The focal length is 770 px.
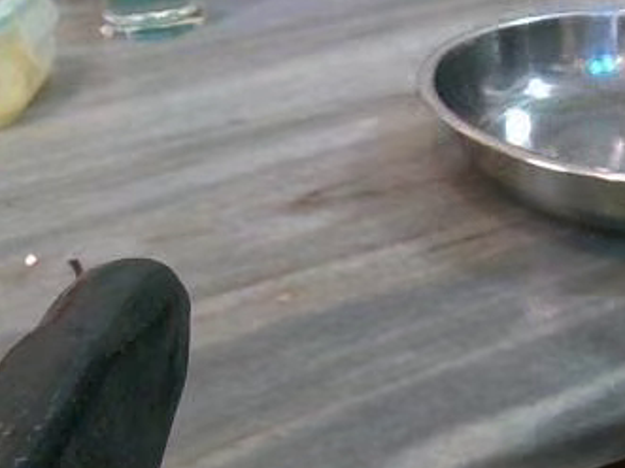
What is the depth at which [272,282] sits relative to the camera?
215 mm

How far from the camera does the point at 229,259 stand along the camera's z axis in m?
0.229

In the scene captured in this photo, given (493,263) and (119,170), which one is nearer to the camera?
(493,263)

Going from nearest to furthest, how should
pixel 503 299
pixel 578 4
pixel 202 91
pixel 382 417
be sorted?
pixel 382 417
pixel 503 299
pixel 202 91
pixel 578 4

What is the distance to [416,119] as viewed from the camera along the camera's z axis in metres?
0.299

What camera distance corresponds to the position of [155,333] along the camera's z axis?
89 millimetres

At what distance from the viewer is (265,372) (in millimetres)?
183

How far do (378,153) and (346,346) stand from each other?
10.9cm

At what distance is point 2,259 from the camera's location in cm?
24.2

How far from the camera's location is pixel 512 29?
0.977 feet

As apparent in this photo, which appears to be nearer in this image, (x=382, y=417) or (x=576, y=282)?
(x=382, y=417)

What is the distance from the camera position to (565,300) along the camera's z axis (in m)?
0.195

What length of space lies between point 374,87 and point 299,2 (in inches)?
6.25

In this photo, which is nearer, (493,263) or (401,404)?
(401,404)

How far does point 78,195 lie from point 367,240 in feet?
0.355

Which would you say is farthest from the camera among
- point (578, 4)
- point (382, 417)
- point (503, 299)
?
point (578, 4)

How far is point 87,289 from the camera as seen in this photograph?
0.288 ft

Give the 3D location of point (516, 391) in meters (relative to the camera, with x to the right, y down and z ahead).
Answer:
(0.046, 0.035, 0.168)

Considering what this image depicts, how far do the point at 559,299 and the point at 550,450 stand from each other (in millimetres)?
49

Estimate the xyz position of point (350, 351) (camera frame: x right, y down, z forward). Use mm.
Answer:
(10, 29, 186)

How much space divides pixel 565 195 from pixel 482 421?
81 millimetres

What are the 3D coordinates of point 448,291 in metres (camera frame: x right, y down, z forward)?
(0.037, 0.015, 0.203)

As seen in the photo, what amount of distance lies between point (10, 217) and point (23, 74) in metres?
0.099
